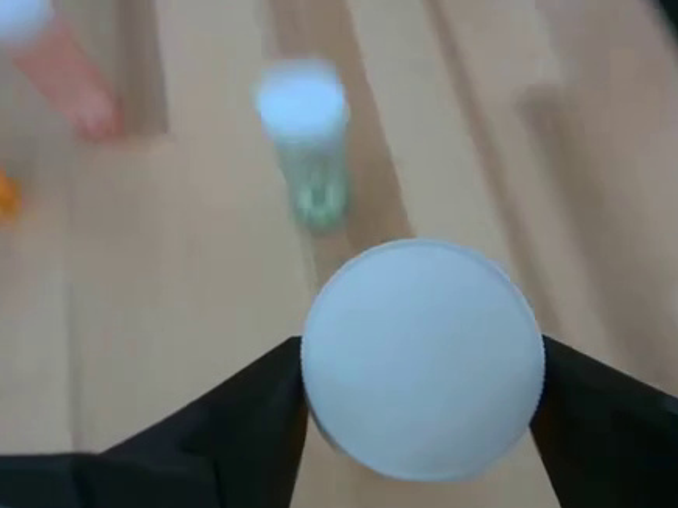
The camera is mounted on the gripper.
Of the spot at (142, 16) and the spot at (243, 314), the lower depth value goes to the spot at (243, 314).
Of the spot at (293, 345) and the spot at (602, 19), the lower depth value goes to the spot at (293, 345).
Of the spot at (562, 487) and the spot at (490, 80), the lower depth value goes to the spot at (562, 487).
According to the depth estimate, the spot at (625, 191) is 19.6 cm from the camera.
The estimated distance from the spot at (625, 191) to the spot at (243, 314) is 15.8 cm.
